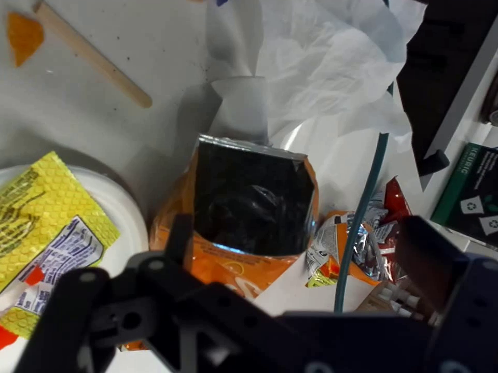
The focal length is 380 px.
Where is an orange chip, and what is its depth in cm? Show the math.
Pixel: (25, 39)
Opposite edges: (8, 40), (44, 31)
Size in the image = √((44 - 8)² + (40 - 31)²) = 37 px
True size ≈ 1.5 cm
Depth = focal length · true size / size in the image = 380 · 1.5 / 37 = 15.4 cm
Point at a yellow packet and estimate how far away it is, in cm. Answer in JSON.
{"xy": [12, 228], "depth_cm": 17.7}
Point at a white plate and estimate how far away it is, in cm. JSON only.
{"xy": [130, 223], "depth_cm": 22.9}
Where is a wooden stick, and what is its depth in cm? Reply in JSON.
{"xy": [95, 54], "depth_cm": 19.1}
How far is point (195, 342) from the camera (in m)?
0.10
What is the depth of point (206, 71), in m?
0.25
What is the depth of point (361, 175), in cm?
54.0
